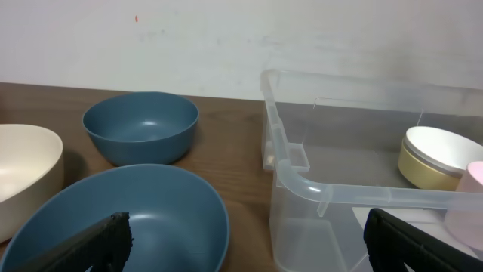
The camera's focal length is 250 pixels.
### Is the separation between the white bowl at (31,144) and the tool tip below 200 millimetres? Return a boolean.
False

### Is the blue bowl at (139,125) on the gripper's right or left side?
Left.

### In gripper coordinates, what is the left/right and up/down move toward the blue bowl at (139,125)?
18.6 centimetres to the left / 10.3 centimetres down.

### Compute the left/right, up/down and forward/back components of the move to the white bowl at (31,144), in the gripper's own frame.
28.5 centimetres to the left / 8.1 centimetres down / 21.7 centimetres forward.

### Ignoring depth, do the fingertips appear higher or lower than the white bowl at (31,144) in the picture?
Lower.

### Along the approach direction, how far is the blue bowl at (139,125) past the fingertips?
33.4 centimetres.

